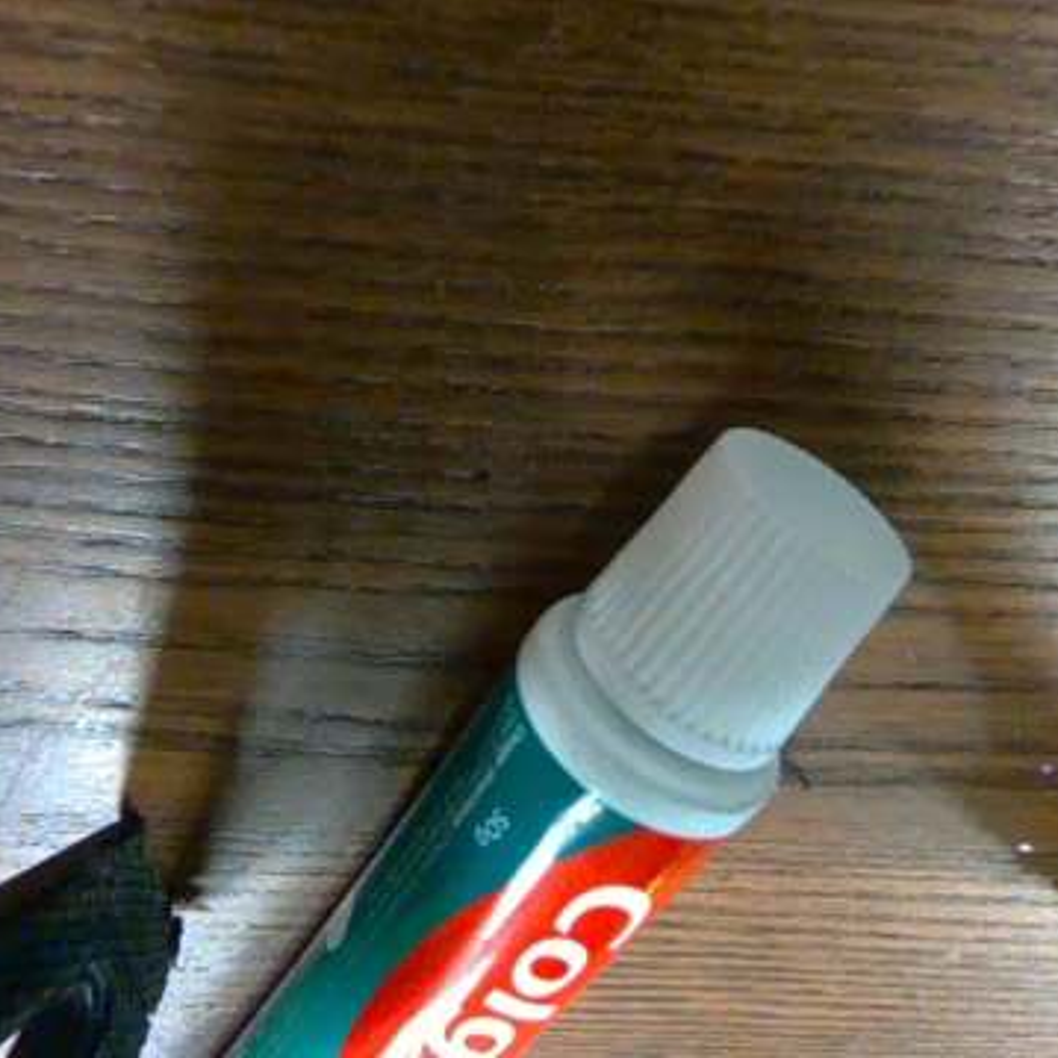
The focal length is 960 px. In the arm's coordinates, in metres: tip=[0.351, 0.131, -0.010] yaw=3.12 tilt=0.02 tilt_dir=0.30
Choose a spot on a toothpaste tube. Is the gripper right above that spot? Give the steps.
Toothpaste tube: pixel (611, 767)
Where the gripper would land: (627, 857)
Offset right in the picture ≈ -0.001 m
Offset up in the picture ≈ 0.028 m
Picture right, in the arm's axes = (cos(yaw), sin(yaw)) = (cos(3.12), sin(3.12)) = (-1.000, 0.022)
Picture up, in the arm's axes = (-sin(yaw), cos(yaw)) = (-0.022, -1.000)
Move = offset right × picture right + offset up × picture up = -0.001 × (-1.000, 0.022) + 0.028 × (-0.022, -1.000) = (0.000, -0.028) m
New position = tip + move = (0.351, 0.131) + (0.000, -0.028) = (0.351, 0.103) m
Distance to move = √(0.000² + (-0.028)²) = 0.028 m
Lined up (within 0.02 m)? 0.028 ≥ 0.02, so no
